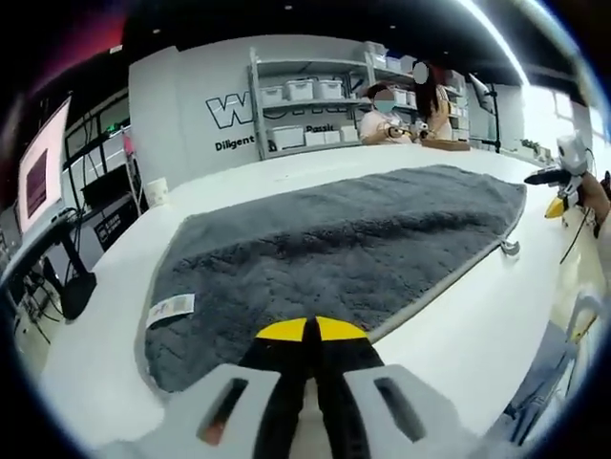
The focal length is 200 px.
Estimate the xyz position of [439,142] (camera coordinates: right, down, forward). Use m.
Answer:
(0.842, -0.569, 1.023)

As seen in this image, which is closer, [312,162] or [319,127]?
[312,162]

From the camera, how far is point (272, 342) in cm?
8.2

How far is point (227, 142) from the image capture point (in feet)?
7.70

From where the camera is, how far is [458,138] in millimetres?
3329

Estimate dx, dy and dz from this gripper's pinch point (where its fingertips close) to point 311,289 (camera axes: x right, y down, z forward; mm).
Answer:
(4, -5, 25)

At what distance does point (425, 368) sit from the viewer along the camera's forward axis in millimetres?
79

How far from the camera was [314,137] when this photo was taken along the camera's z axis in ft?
7.57

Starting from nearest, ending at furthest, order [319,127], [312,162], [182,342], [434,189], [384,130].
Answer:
[182,342]
[434,189]
[312,162]
[384,130]
[319,127]

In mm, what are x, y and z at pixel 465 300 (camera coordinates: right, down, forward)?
(118, 54, 112)

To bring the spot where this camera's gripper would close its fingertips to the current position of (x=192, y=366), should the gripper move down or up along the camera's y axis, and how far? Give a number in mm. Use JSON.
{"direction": "down", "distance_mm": 35}

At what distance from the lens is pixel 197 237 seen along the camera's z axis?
253mm

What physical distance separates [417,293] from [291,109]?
9.665ft

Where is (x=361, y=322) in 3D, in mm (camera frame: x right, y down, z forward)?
(33, 59, 117)

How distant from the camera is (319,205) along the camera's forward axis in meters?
0.30

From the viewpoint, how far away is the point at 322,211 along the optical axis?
10.78 inches

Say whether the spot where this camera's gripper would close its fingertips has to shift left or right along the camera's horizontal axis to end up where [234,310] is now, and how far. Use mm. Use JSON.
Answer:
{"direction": "left", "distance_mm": 53}

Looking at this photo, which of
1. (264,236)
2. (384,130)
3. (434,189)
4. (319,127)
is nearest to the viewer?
(264,236)

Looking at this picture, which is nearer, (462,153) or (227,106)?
(462,153)

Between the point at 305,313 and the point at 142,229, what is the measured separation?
0.45 m

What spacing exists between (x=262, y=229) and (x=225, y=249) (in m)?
0.06

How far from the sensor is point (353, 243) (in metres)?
0.20

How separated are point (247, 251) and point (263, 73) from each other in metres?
2.74

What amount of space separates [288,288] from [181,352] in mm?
97

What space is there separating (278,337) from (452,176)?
0.50 meters

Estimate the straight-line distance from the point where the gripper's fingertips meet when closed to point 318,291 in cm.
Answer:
2.5

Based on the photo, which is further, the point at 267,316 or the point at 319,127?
the point at 319,127
